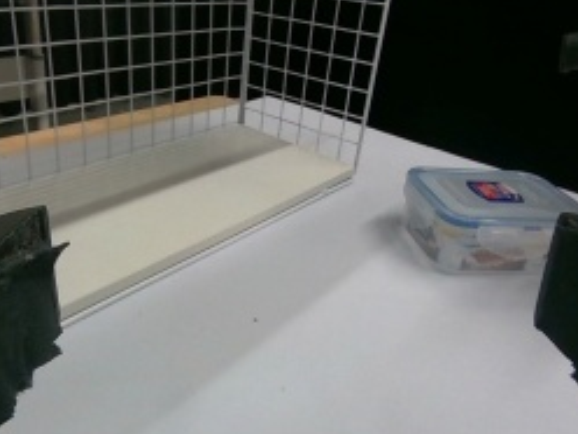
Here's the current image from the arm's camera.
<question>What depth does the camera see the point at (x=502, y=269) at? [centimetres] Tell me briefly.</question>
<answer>From the lens, the point at (x=502, y=269) is about 40.1 centimetres away.</answer>
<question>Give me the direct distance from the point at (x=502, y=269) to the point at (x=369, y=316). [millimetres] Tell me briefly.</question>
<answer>The Euclidean distance from the point at (x=502, y=269) to the point at (x=369, y=316) measures 135 millimetres.</answer>
